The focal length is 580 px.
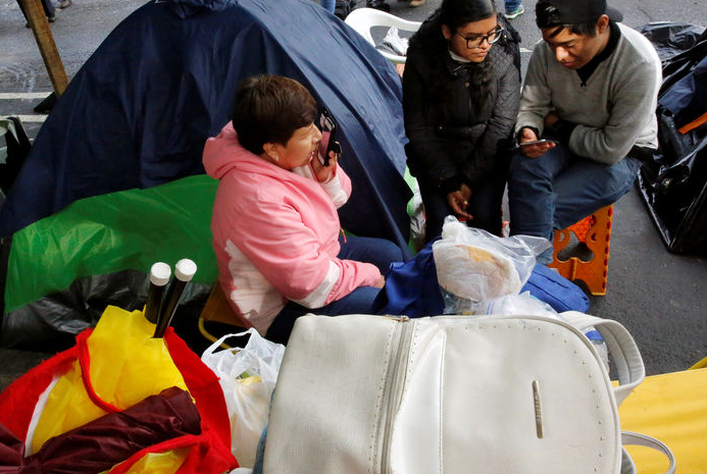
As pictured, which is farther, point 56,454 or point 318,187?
point 318,187

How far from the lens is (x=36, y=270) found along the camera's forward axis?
2.55 metres

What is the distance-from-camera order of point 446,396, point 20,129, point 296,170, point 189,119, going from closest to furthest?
point 446,396
point 296,170
point 189,119
point 20,129

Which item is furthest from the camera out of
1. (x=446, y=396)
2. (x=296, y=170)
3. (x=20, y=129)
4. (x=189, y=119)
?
(x=20, y=129)

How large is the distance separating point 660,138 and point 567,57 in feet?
5.05

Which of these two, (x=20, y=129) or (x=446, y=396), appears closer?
(x=446, y=396)

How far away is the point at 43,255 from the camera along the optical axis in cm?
256

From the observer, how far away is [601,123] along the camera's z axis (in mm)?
2250

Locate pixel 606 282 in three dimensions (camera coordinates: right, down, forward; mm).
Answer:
(1221, 221, 2782)

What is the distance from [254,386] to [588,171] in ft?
5.01

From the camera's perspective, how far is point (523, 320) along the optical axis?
1196 millimetres

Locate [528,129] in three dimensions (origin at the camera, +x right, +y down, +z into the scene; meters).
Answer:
(0.71, -0.43, 2.32)

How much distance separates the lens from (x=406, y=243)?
2.74 metres

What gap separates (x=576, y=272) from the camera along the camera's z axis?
8.86 ft

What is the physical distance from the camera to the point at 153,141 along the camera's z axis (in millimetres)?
2572

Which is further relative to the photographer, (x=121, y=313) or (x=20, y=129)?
(x=20, y=129)

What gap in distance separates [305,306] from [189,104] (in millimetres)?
1109

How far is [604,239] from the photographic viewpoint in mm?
2588

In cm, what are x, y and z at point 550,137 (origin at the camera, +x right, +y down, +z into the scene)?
(82, -41, 238)

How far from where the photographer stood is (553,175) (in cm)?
230

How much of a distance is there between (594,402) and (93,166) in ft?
7.61

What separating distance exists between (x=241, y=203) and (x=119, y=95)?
1.08 meters

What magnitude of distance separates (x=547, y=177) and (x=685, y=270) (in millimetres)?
1131
